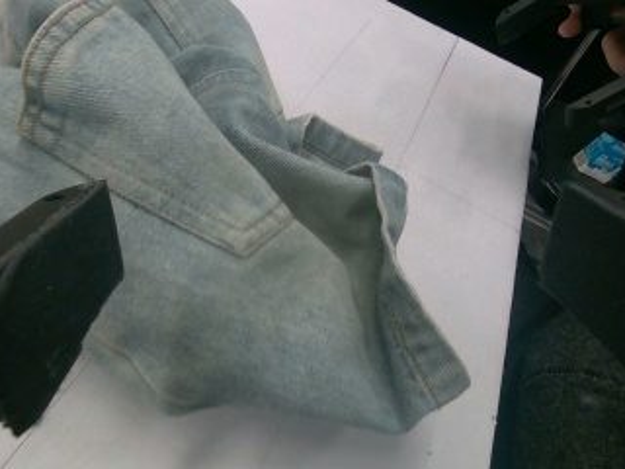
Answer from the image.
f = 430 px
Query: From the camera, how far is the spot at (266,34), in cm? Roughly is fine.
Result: 38 cm
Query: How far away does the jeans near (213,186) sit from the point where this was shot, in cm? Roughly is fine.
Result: 15 cm
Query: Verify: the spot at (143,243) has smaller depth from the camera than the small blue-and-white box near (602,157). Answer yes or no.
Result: Yes
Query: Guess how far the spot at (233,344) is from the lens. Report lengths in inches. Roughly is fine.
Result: 6 in
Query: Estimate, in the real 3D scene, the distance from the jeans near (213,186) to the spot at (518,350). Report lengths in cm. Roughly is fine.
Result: 23 cm
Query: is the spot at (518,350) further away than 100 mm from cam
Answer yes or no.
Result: Yes
